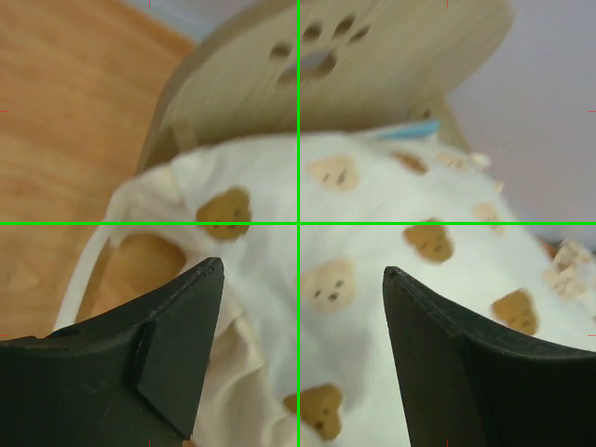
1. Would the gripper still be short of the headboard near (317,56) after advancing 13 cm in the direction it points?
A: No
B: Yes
B
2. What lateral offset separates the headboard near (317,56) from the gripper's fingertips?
right: 0.7 cm
